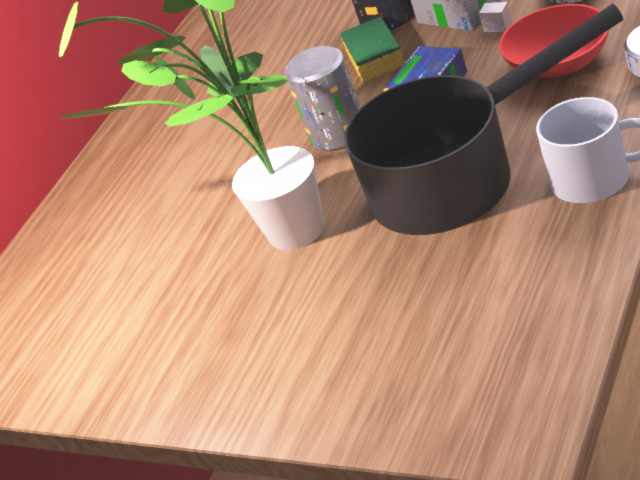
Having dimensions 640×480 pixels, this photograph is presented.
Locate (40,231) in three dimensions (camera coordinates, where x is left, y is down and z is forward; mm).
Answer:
(358, -11, 1695)

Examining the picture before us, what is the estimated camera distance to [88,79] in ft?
6.005

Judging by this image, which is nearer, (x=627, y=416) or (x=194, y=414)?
(x=194, y=414)

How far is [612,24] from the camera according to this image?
1.450 m

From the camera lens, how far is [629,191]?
139.9 cm

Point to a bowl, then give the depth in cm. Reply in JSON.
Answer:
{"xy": [547, 31], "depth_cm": 165.9}

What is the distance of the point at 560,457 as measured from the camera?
115.5 cm

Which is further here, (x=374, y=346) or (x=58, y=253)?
(x=58, y=253)

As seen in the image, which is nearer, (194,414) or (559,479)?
(559,479)

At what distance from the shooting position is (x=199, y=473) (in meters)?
2.098

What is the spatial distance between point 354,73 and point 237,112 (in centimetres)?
38.6

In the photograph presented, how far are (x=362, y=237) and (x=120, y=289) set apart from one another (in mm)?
294

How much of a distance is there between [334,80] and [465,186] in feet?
0.815

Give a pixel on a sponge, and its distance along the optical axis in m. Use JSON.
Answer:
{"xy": [372, 49], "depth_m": 1.722}

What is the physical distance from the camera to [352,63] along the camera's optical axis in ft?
5.807

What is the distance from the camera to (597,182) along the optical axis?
138.9 centimetres

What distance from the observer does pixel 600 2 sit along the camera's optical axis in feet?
5.583

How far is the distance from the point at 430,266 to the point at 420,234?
0.057 m

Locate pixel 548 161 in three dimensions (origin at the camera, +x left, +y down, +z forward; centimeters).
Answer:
(-24.2, -8.3, 140.1)
